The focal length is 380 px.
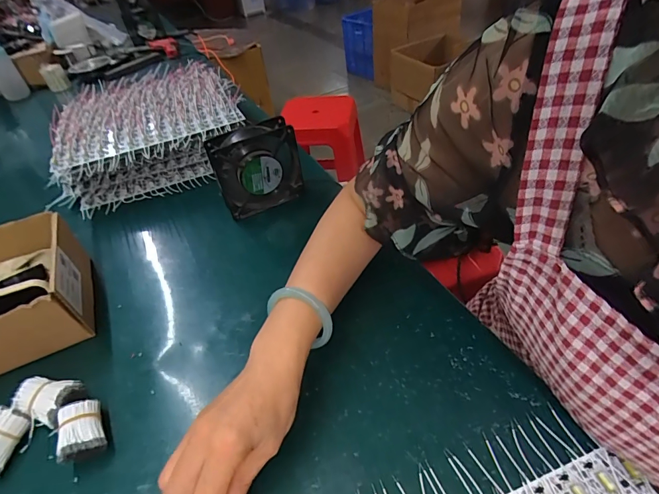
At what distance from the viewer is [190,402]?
0.373 metres

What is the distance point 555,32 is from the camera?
201mm

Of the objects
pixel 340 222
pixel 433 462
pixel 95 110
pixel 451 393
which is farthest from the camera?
pixel 95 110

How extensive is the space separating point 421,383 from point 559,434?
116 mm

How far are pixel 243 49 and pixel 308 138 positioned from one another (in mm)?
845

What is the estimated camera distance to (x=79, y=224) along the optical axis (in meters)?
0.579

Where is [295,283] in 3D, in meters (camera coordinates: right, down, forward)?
(-0.034, 0.036, 0.383)

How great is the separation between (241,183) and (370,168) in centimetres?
22.7

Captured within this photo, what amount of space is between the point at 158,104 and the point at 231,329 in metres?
0.471

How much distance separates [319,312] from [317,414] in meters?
0.094

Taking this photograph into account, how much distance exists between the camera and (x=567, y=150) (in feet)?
0.688

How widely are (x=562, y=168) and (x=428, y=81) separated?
98.25 inches

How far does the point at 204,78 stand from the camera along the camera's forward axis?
74.5cm

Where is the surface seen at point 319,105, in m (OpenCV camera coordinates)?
(-0.035, -0.520, 1.395)

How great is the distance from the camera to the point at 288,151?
54.2cm

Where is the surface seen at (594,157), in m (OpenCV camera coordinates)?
(0.141, -0.047, 0.202)

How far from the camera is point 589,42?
19.4 centimetres

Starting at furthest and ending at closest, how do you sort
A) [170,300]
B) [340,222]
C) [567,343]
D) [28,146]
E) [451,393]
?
[28,146] → [170,300] → [340,222] → [451,393] → [567,343]

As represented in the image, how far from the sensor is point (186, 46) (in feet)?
4.205

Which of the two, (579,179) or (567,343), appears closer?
(579,179)

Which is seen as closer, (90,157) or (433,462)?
(433,462)

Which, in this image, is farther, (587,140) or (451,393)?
(451,393)

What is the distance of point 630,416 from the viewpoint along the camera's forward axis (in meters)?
0.227
